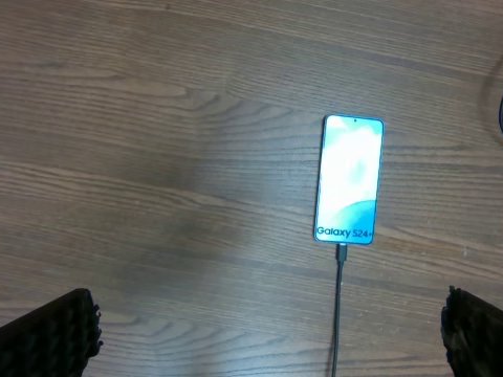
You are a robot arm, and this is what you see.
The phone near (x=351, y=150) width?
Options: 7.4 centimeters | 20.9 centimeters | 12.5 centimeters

7.4 centimeters

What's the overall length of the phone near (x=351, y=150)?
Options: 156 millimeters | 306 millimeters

156 millimeters

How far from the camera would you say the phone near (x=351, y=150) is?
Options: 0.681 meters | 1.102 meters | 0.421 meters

0.421 meters

